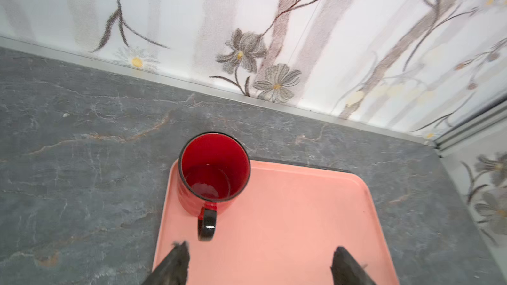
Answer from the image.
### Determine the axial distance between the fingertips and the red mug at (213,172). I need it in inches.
Still 8.5 inches.

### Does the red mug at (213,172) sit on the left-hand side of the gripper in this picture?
yes

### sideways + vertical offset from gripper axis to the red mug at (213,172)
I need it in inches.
Move the gripper 2.8 inches left and 4.6 inches down.

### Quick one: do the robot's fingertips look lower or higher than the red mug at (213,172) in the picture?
In the picture, the robot's fingertips appear lower than the red mug at (213,172).

